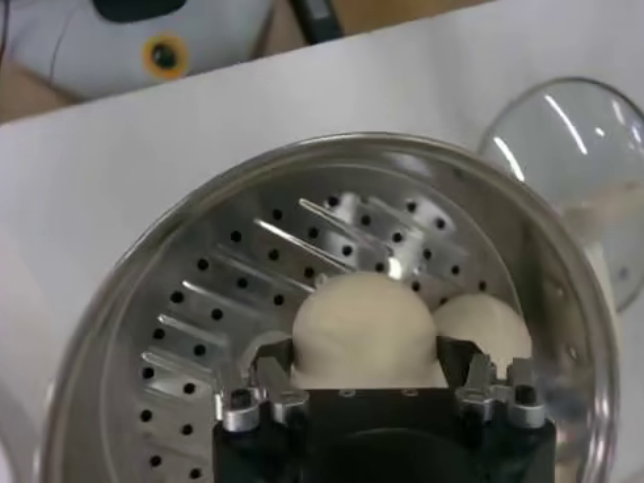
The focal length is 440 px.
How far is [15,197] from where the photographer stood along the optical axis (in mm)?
371

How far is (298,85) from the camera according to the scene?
425 millimetres

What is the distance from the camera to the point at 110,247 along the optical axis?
39.0cm

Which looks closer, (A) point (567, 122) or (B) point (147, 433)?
(B) point (147, 433)

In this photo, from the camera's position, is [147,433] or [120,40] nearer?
[147,433]

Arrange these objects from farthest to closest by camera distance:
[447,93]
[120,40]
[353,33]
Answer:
1. [353,33]
2. [120,40]
3. [447,93]

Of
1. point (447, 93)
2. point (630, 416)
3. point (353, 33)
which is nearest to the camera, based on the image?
point (447, 93)

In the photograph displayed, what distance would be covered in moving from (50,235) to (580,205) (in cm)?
50.6

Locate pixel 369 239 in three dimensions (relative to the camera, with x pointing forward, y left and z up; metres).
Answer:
(0.279, -0.031, 0.001)

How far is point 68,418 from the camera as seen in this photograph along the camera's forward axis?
0.18 m

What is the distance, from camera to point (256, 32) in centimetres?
92.2

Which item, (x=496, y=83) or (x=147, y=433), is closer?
(x=147, y=433)

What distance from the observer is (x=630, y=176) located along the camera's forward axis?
50.9 cm

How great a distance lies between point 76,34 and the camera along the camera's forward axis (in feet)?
2.75

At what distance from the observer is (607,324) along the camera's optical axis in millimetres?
254

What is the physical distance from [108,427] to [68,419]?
72 millimetres

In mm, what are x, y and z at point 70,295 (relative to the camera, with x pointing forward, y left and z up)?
(384, 215, -47)

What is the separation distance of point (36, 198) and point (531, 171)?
493 millimetres

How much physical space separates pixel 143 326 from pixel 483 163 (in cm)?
20.4

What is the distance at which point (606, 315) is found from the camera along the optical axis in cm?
25.3

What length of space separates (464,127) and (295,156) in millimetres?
334

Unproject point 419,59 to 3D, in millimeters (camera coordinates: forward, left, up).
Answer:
(454, -103, 191)

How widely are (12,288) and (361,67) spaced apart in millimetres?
371
